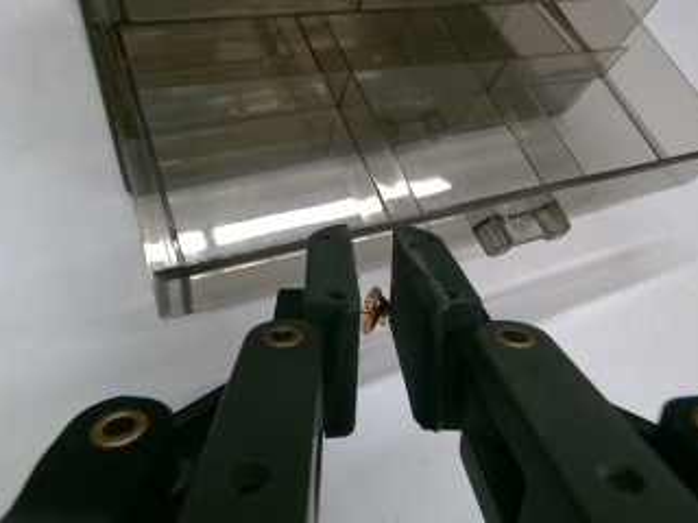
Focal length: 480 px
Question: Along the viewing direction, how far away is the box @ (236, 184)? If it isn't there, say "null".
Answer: 19.6 cm

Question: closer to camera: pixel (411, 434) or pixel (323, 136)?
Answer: pixel (411, 434)

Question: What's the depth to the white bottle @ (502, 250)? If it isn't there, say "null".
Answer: null

